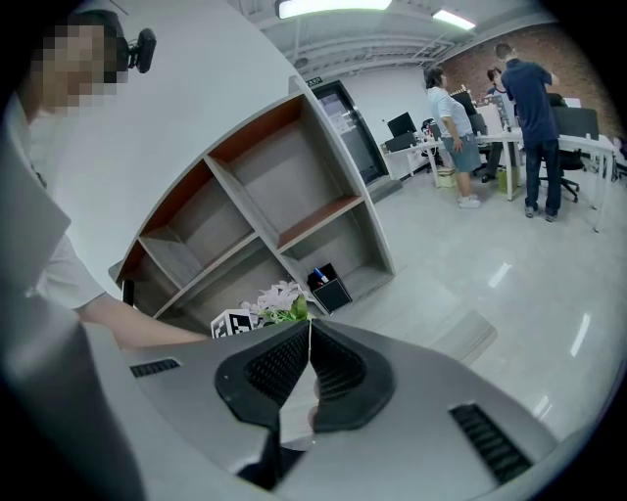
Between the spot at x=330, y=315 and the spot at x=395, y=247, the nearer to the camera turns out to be the spot at x=330, y=315.
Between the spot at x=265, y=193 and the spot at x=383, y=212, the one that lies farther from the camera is the spot at x=383, y=212.
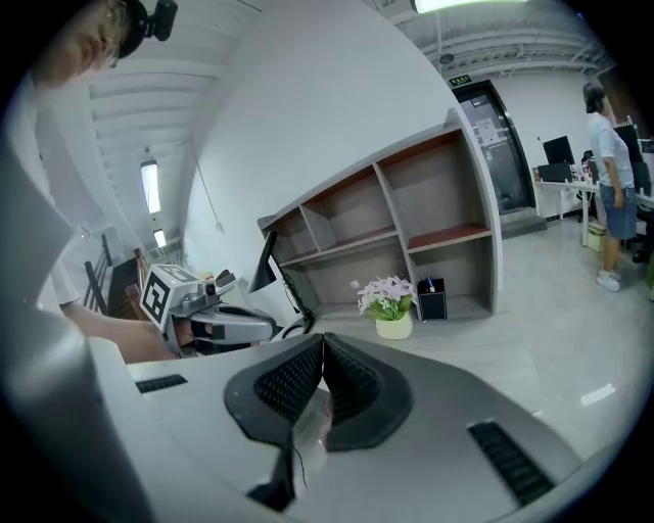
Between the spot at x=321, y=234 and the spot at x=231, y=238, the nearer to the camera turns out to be the spot at x=321, y=234.
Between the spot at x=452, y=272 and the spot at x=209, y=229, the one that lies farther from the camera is the spot at x=209, y=229.
